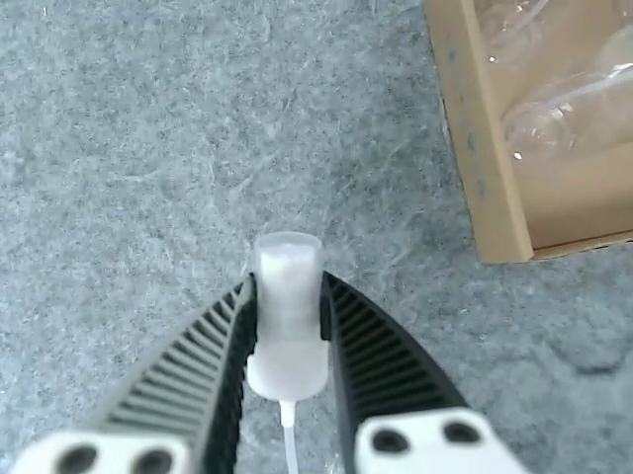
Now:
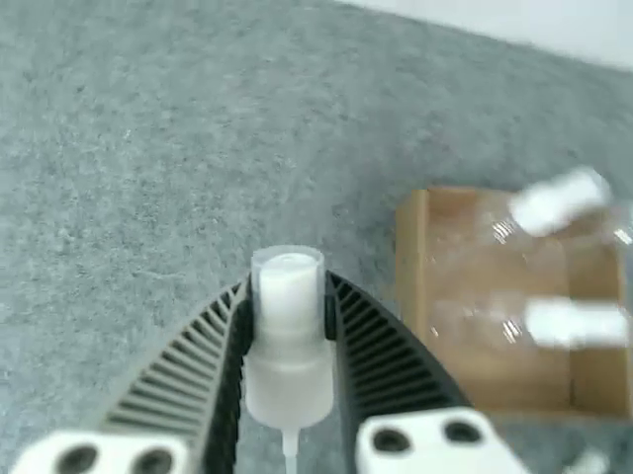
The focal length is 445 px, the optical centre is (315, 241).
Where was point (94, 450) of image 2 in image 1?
on the gripper
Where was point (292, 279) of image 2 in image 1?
moved
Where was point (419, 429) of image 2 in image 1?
on the gripper
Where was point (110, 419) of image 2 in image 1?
on the gripper
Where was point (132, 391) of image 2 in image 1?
on the gripper
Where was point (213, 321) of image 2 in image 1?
on the gripper
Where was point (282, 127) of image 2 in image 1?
out of view
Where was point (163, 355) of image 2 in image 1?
on the gripper
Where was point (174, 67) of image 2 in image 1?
out of view
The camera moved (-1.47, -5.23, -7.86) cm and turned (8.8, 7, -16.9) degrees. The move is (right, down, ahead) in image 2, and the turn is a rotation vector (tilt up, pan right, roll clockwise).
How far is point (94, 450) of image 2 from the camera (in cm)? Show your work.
In image 1: it moves with the camera, so can't triangulate
Estimated depth ≈ 7.2 cm
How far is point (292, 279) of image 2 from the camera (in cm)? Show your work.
In image 1: it moved, so can't triangulate
Estimated depth ≈ 12.2 cm
